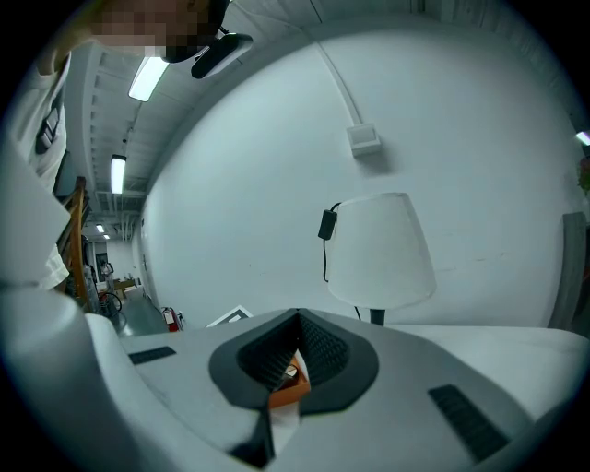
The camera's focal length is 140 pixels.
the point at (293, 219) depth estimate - 48.8 cm.
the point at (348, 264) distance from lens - 22.0 cm.
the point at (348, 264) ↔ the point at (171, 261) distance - 163.4 cm.
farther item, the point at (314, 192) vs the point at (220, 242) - The point at (220, 242).
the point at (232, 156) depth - 62.4 cm.
